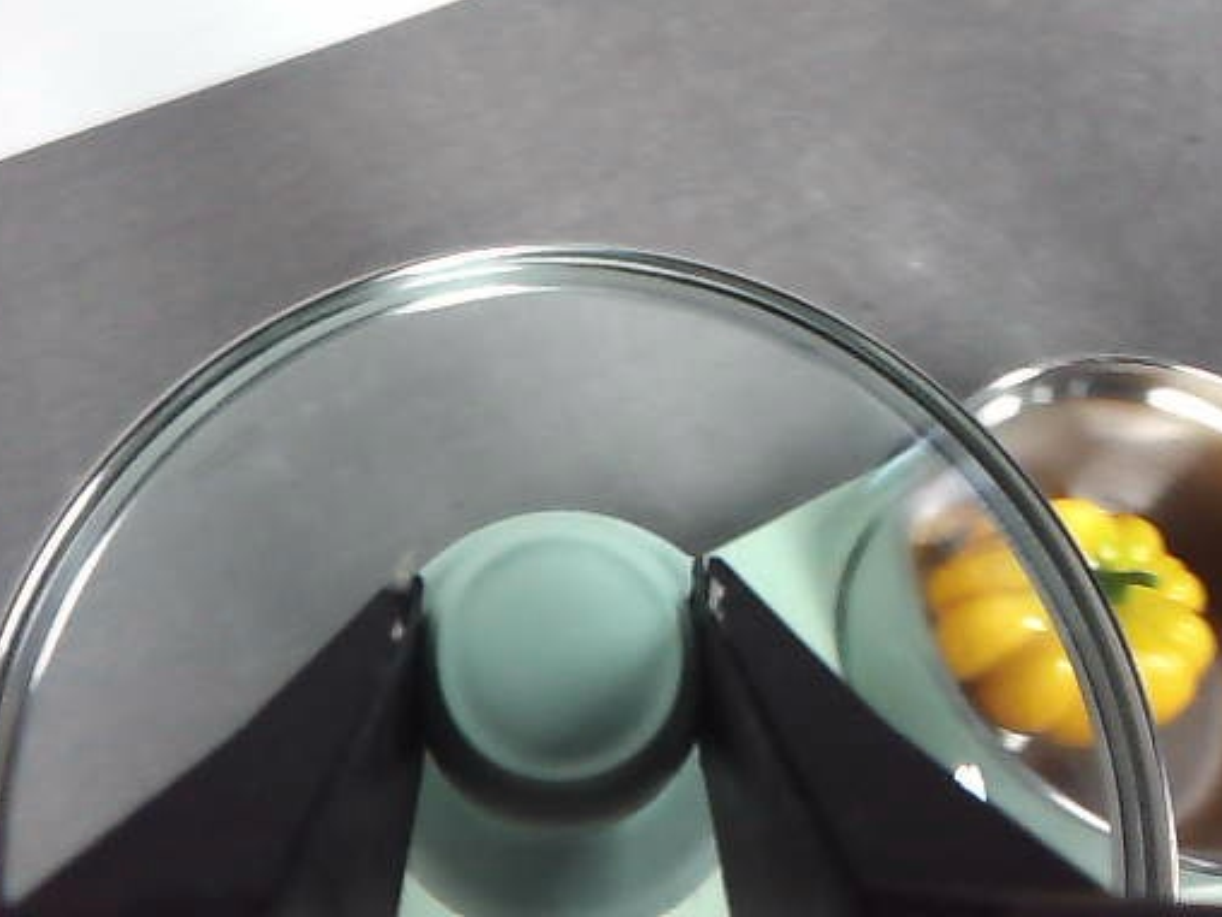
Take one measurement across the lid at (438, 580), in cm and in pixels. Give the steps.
Actual span ~ 15.5 cm
Opposite edges: (25, 580), (1090, 580)
Apparent span = 1090 - 25 = 1065 px
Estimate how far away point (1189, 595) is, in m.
0.37
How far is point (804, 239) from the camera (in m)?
0.56
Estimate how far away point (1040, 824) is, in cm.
30.7
